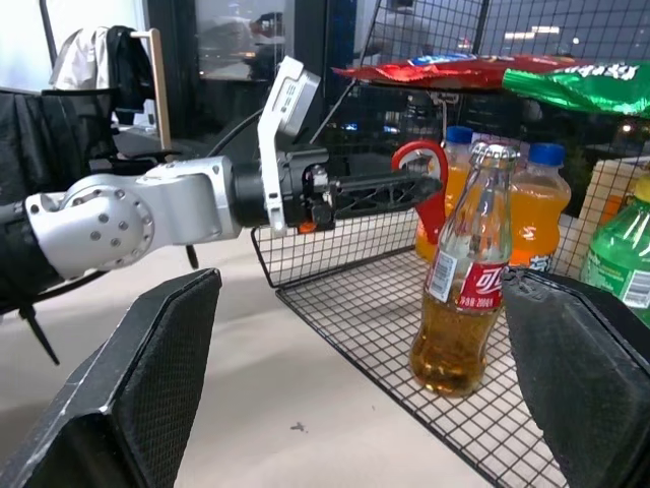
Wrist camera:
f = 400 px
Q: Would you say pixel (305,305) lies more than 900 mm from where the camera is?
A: No
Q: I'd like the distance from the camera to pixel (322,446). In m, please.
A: Approximately 0.246 m
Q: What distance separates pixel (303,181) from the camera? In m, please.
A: Approximately 0.267 m
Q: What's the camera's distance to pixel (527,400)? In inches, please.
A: Approximately 3.4 in
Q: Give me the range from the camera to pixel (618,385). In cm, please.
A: Approximately 6.0 cm
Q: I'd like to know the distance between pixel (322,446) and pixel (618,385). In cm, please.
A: Approximately 21.8 cm
